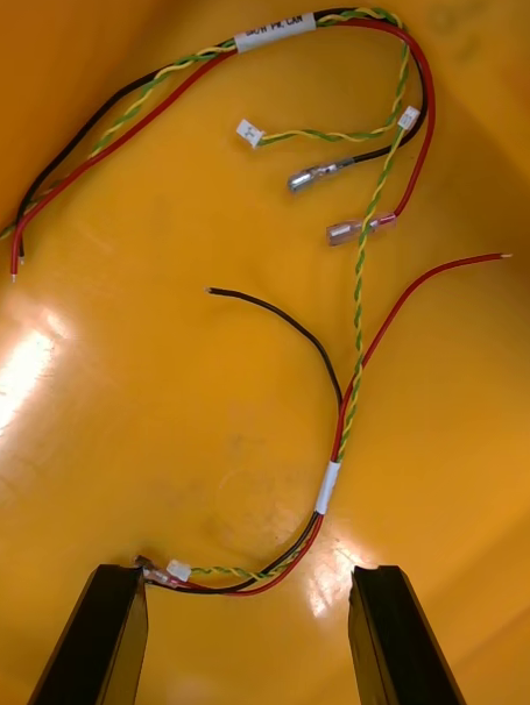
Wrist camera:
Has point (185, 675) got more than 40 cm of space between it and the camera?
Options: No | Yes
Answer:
No
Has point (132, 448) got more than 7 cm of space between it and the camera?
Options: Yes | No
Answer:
Yes
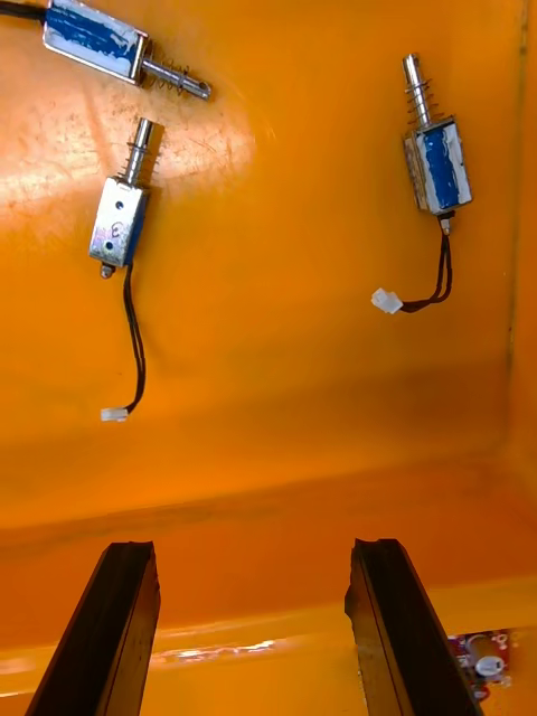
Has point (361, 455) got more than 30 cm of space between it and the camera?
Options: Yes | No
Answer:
No
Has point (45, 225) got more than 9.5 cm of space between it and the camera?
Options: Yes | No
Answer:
Yes
